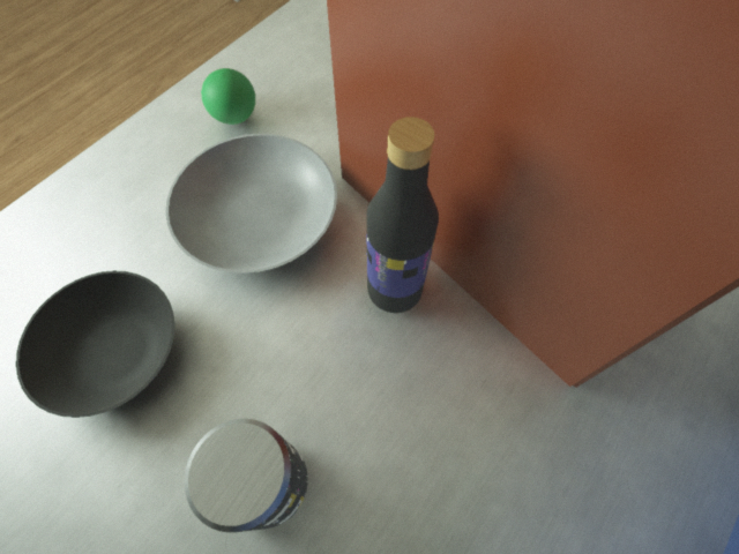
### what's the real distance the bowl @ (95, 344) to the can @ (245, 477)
As the crow flies, the bowl @ (95, 344) to the can @ (245, 477) is 0.257 m.

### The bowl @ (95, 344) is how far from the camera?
The bowl @ (95, 344) appears at a camera distance of 0.479 m.

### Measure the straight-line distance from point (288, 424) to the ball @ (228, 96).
The estimated distance from the ball @ (228, 96) to point (288, 424) is 0.388 m.

